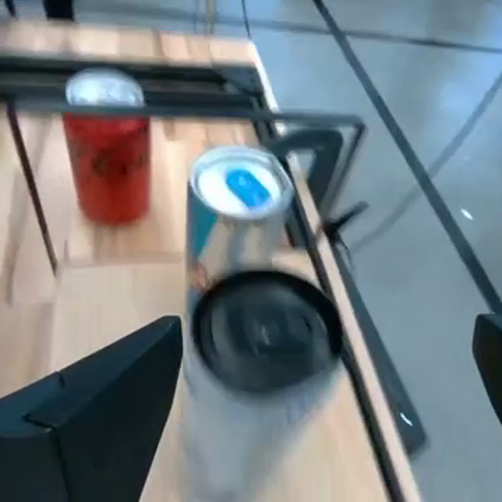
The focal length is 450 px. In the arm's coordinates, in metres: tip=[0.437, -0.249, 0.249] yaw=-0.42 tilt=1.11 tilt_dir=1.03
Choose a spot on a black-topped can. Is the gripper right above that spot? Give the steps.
Black-topped can: at (261, 361)
Where the gripper would land: (289, 413)
Offset right in the image ≈ -0.011 m
Offset up in the image ≈ 0.015 m
Image right, in the arm's axes = (cos(yaw), sin(yaw)) = (cos(-0.42), sin(-0.42)) = (0.913, -0.408)
Image up, in the arm's axes = (-sin(yaw), cos(yaw)) = (0.408, 0.913)
Move = offset right · image right + offset up · image up = -0.011 · (0.913, -0.408) + 0.015 · (0.408, 0.913) = (-0.004, 0.018) m
New position = tip + move = (0.437, -0.249) + (-0.004, 0.018) = (0.433, -0.231) m
Distance to move = √((-0.004)² + 0.018²) = 0.018 m
Lined up (within 0.02 m)? 0.018 < 0.02, so yes
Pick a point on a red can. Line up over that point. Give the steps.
Red can: at (109, 144)
Where the gripper would land: (289, 413)
Offset right in the image ≈ -0.120 m
Offset up in the image ≈ 0.228 m
Image right, in the arm's axes = (cos(yaw), sin(yaw)) = (cos(-0.42), sin(-0.42)) = (0.913, -0.408)
Image up, in the arm's axes = (-sin(yaw), cos(yaw)) = (0.408, 0.913)
Move = offset right · image right + offset up · image up = -0.120 · (0.913, -0.408) + 0.228 · (0.408, 0.913) = (-0.017, 0.257) m
New position = tip + move = (0.437, -0.249) + (-0.017, 0.257) = (0.420, 0.008) m
Distance to move = √((-0.017)² + 0.257²) = 0.258 m
Lined up already (within 0.02 m)? 0.258 ≥ 0.02, so no
